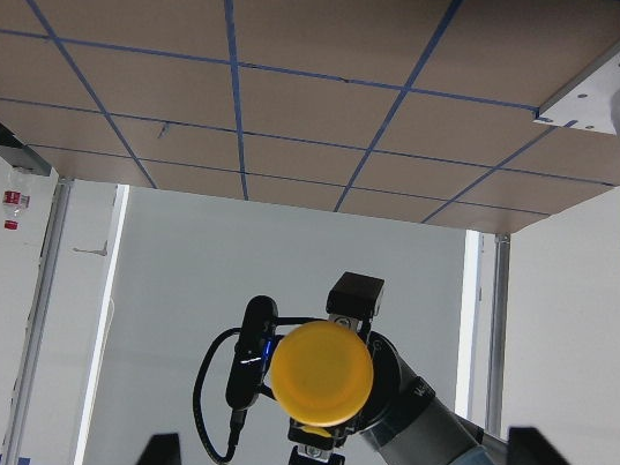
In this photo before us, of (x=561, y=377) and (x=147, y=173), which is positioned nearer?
(x=147, y=173)

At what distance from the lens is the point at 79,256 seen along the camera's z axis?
241.8 cm

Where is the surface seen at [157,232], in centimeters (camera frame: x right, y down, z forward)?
(-70.1, 0.0, 245.4)

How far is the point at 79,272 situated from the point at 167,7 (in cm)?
204.2

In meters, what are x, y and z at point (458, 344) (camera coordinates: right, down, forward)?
(0.675, 0.509, 2.416)

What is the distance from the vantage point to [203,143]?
104.6 centimetres

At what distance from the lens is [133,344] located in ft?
7.794

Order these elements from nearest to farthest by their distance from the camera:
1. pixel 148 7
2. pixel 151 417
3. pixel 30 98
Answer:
pixel 148 7
pixel 30 98
pixel 151 417

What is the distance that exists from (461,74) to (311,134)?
315 mm

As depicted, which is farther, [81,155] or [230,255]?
[230,255]

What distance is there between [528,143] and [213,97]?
1.697 ft

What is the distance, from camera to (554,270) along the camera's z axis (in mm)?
2500

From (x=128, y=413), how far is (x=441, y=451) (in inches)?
84.89

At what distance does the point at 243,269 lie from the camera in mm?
2439

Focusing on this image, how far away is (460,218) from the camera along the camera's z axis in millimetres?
1389

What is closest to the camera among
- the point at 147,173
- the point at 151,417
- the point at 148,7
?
the point at 148,7

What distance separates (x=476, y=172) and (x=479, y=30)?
1.544 ft

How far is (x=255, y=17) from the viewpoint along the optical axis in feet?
2.049

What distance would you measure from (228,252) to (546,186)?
162.4 centimetres

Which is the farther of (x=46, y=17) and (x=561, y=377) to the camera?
(x=561, y=377)

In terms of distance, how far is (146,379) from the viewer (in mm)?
2354

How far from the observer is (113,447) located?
7.566 feet

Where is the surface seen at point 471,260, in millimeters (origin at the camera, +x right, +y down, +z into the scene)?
(739, 127, 2446)
